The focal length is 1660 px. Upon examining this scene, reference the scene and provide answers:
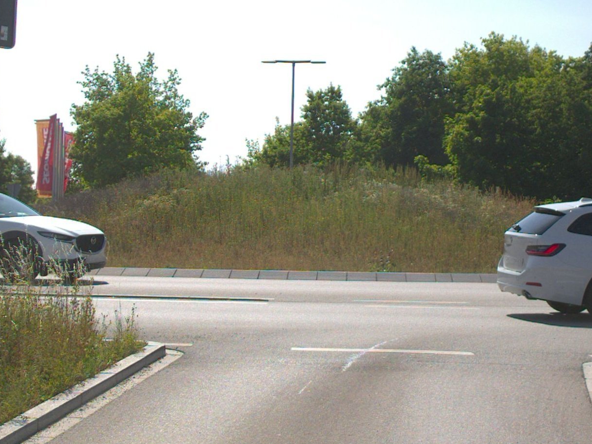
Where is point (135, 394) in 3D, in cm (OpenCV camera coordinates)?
(-113, 121, 1171)

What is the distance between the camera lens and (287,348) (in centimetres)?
1503

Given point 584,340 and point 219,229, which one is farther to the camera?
point 219,229

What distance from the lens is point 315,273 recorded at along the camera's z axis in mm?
29167

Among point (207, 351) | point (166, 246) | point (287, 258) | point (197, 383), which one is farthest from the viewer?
point (166, 246)

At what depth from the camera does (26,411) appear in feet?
32.4

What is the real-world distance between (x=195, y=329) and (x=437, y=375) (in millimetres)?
4358

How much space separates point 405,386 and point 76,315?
2597mm

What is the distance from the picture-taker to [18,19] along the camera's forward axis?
13945mm

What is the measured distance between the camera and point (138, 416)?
1049 centimetres

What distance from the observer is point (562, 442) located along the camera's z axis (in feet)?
32.3

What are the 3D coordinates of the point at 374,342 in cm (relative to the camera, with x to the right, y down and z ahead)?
(74, 113, 1570)

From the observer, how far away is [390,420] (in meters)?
10.6

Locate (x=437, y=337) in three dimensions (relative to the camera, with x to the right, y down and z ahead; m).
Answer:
(1.41, 1.14, 16.57)

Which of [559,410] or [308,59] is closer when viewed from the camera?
[559,410]

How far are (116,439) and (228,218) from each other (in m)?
28.9

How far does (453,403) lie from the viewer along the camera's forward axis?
37.9 feet

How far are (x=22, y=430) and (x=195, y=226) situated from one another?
1145 inches

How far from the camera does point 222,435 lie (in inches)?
386

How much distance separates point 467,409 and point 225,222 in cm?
2729

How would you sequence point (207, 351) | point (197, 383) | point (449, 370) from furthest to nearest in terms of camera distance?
1. point (207, 351)
2. point (449, 370)
3. point (197, 383)

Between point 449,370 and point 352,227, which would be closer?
point 449,370

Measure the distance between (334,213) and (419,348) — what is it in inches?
872
